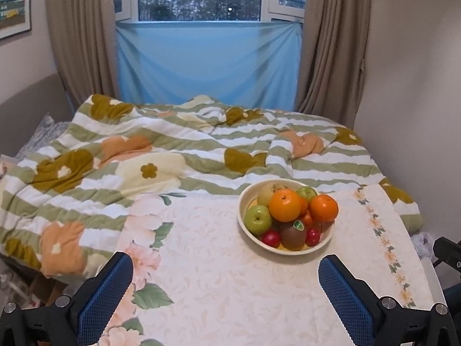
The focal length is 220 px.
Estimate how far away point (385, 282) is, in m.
0.33
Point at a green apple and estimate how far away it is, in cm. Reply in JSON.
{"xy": [257, 220], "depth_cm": 38.5}
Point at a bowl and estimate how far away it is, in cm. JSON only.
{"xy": [249, 194], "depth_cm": 47.0}
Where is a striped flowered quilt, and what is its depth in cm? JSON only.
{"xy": [61, 210], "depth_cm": 67.1}
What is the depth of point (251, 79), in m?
1.44
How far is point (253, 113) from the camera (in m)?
1.27
